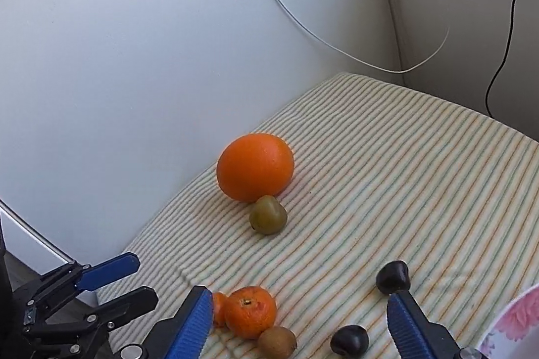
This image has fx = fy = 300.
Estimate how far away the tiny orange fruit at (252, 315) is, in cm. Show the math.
Physical size ≈ 3.4 cm
Edge pixels: (234, 291), (264, 330)
Apparent size = sqrt((264 - 234)^2 + (330 - 291)^2) = 49 px
Distance from the camera = focal length * physical size / apparent size = 300 * 3.4 / 49 = 20.8 cm
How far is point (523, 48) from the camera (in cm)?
26.6
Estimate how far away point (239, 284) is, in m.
0.242
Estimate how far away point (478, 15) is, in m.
0.291
